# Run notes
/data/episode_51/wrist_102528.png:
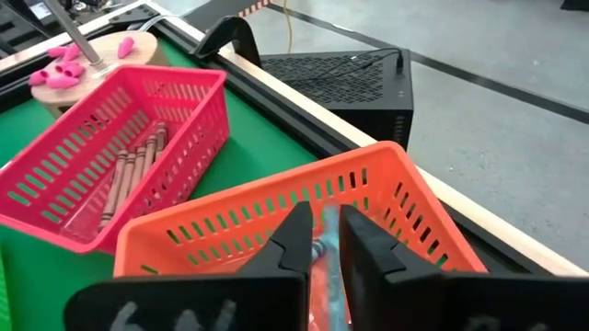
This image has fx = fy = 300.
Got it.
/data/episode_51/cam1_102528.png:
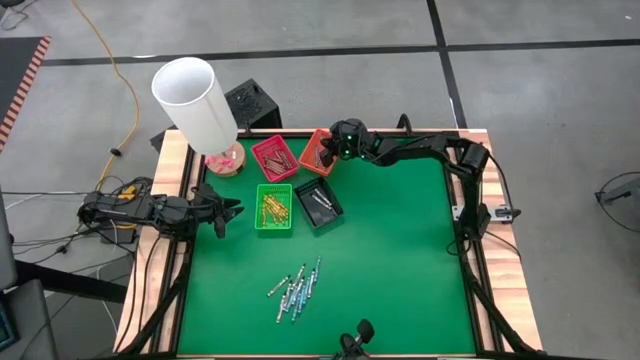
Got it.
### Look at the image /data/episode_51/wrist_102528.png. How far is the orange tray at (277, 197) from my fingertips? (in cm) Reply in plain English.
Distance is 6.3 centimetres.

